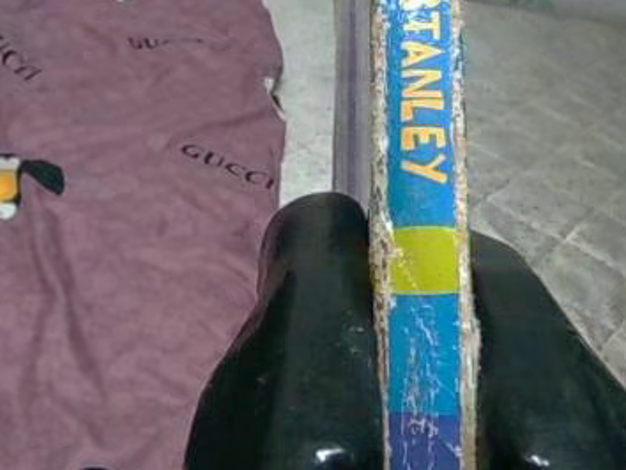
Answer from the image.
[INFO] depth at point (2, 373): 18.9 in
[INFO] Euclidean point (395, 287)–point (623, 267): 28.9 in
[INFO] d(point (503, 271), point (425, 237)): 0.5 in
